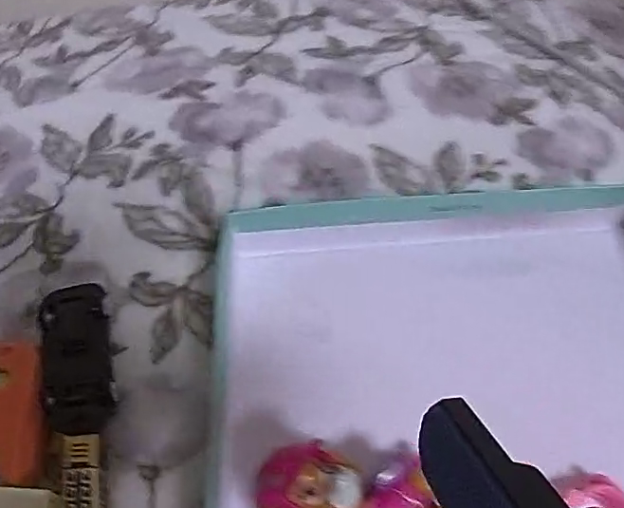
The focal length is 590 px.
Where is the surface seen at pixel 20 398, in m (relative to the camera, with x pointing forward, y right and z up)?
(0.234, -0.128, -0.067)

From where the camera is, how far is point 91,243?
1.003 ft

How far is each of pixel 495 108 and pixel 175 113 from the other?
0.675ft

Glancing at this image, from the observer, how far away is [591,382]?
251 mm

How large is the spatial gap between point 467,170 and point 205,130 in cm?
16.0

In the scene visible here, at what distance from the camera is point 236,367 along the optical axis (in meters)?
0.26

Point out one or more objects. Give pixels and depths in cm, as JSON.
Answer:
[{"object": "toy pup", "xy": [339, 500], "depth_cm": 19.6}, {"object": "teal tray", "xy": [430, 201], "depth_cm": 28.1}]

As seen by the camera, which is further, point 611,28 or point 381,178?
point 611,28

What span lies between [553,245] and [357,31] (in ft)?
0.70

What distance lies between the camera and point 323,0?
429 mm

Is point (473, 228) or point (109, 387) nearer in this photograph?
point (109, 387)

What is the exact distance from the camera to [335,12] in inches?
16.56

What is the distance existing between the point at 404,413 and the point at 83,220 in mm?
204

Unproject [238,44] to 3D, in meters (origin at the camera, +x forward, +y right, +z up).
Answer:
(0.402, -0.050, 0.151)

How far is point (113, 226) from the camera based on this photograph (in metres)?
0.31

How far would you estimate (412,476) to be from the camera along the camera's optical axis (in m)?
0.21

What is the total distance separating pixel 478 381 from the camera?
25.5cm

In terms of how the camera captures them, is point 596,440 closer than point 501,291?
Yes
